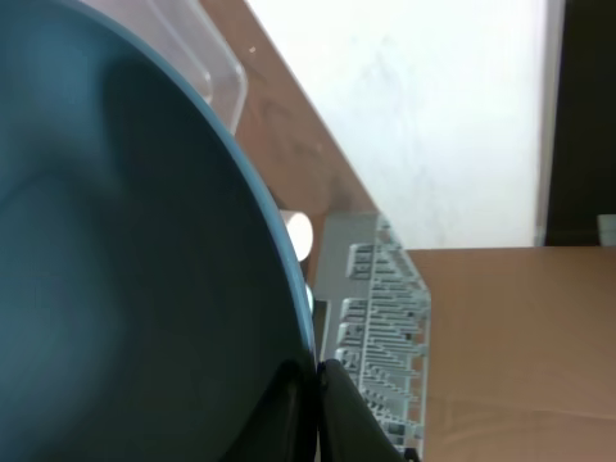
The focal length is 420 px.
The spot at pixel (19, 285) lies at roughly 6 in from the camera.
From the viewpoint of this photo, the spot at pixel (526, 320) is 42 in away.
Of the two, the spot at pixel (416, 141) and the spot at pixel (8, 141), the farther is the spot at pixel (416, 141).
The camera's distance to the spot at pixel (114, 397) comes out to 5 in.
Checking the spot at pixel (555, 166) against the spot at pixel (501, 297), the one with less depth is the spot at pixel (555, 166).
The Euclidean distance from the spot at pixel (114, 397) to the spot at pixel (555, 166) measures 34 in.
